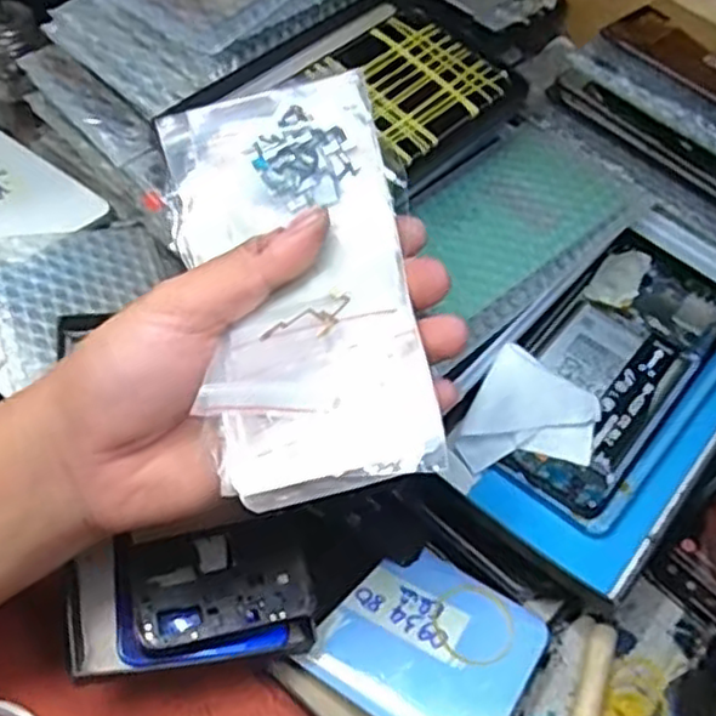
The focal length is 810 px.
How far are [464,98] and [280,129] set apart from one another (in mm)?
138

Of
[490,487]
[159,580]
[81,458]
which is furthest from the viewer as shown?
[490,487]

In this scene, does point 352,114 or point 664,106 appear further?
point 664,106

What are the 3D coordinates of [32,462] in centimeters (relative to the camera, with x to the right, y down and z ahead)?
(-11.2, 3.6, 27.2)

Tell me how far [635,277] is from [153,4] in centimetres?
27.9

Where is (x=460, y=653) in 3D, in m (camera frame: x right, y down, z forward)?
(0.042, 0.123, 0.343)

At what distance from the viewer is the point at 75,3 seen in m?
0.40

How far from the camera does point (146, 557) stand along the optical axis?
1.122 feet

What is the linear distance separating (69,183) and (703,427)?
1.182 ft

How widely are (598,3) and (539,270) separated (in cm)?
19.9

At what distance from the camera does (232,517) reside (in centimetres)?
35.8

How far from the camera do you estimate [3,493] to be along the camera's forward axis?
272 millimetres

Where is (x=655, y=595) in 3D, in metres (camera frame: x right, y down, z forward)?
(0.139, 0.111, 0.393)

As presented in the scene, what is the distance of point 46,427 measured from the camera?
0.891 feet

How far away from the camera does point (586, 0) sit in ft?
1.61

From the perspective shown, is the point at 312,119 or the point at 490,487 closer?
the point at 312,119

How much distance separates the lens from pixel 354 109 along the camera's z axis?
297mm

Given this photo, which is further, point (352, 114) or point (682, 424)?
point (682, 424)

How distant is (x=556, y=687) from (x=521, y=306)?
0.17 m

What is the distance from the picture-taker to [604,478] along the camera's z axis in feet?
1.23

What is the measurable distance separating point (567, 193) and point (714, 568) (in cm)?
19.2

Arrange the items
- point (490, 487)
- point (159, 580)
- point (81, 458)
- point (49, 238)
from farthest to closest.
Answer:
point (49, 238)
point (490, 487)
point (159, 580)
point (81, 458)

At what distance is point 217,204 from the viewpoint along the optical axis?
0.31 meters
